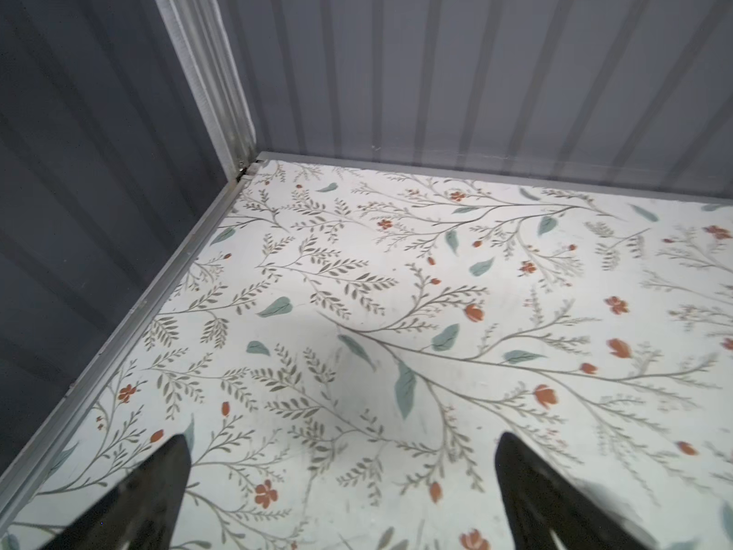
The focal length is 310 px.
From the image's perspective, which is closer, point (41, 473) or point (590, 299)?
point (41, 473)

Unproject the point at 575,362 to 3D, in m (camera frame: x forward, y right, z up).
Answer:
(0.247, 0.156, -0.062)

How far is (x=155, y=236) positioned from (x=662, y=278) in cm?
51.7

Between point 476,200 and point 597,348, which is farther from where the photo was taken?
point 476,200

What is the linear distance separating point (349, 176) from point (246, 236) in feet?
0.488

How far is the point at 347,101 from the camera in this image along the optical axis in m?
0.397

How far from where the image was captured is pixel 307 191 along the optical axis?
1.242 ft

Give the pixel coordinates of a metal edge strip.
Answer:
[130,333]

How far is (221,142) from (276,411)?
1.220ft

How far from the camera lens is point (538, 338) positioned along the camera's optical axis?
0.259 metres

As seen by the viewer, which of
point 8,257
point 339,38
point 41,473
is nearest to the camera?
point 41,473

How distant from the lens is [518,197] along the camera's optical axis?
360 mm

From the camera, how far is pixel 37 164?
0.759 feet

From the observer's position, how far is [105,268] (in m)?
0.298

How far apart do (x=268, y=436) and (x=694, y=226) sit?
1.418ft

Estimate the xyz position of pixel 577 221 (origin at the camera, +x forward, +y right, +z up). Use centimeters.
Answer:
(33.7, 21.5, 5.1)

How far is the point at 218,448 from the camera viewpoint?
210mm

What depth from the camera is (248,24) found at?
355mm
